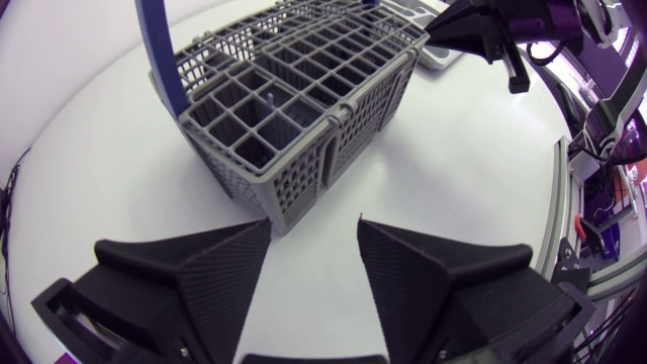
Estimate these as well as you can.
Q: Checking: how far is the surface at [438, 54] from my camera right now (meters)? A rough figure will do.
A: It's roughly 0.36 meters from the lens.
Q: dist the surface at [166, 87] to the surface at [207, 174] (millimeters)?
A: That's roughly 149 millimeters.
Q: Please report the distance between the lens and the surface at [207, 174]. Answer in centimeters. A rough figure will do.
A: It's roughly 23 centimeters from the lens.
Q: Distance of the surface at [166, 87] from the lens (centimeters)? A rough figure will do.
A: The depth is 9 centimeters.
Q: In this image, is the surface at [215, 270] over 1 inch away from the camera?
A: yes
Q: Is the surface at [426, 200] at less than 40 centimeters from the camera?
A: yes
